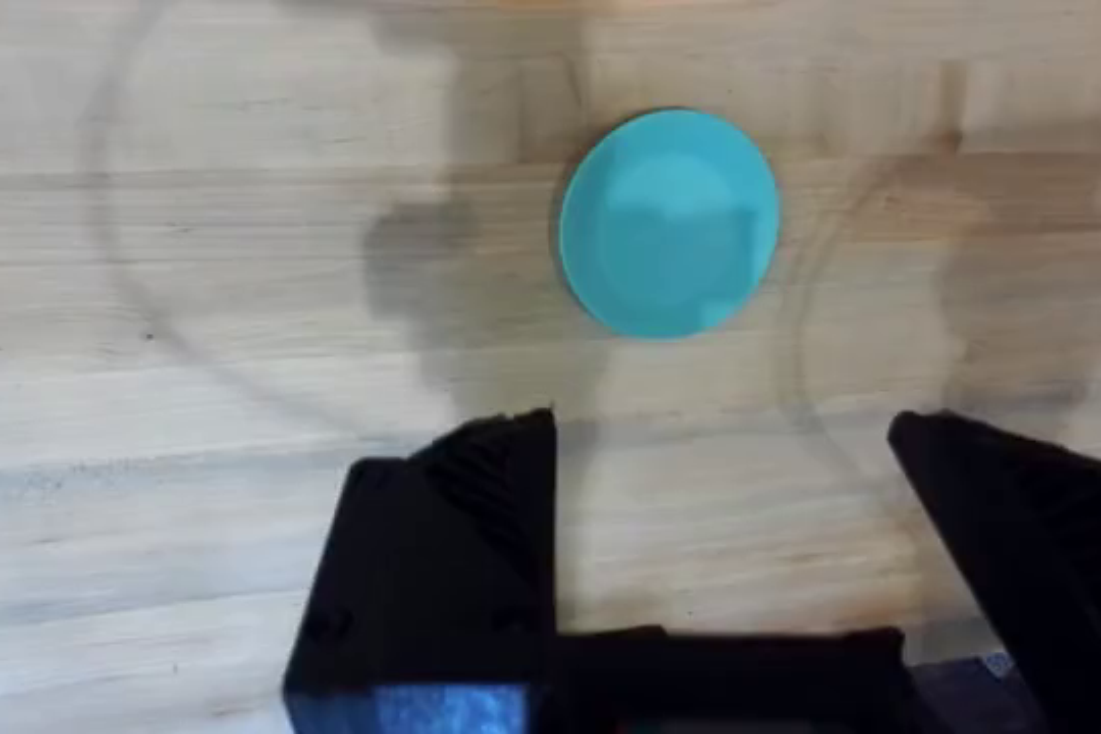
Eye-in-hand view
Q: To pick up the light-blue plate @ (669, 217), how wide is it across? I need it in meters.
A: 0.115 m
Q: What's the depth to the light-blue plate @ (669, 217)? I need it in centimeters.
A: 37.4 cm
